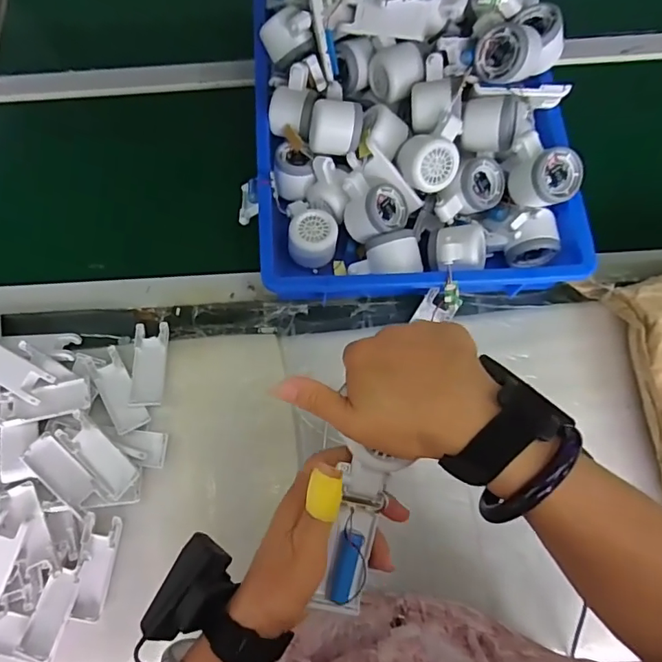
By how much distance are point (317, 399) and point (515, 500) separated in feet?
0.403

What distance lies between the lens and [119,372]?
21.35 inches

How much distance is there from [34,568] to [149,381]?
22.4 centimetres

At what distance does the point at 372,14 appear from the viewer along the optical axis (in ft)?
1.981

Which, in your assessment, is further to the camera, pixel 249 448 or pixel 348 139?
pixel 348 139

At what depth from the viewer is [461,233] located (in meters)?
0.572

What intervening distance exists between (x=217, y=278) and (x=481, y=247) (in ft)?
1.042

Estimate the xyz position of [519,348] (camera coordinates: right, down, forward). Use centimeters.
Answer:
(21.7, 2.3, 60.8)

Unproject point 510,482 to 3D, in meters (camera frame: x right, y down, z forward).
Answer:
(0.094, 0.082, 0.272)

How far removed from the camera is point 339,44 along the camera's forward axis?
24.75 inches

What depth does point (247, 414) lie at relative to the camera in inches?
21.35

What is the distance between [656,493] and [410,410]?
408 mm

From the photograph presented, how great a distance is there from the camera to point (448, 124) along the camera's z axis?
587 millimetres

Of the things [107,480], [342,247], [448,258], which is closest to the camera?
[107,480]

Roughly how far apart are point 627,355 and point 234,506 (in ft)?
1.518

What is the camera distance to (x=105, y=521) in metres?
0.502

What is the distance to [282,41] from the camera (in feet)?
2.052

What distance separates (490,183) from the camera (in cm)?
60.5

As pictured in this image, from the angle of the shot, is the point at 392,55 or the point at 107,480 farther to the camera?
the point at 392,55

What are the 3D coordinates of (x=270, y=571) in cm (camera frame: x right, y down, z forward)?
(-4.0, 15.4, 30.2)

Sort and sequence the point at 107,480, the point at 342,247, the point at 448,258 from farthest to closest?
the point at 342,247, the point at 448,258, the point at 107,480

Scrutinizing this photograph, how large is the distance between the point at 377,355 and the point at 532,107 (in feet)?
1.568
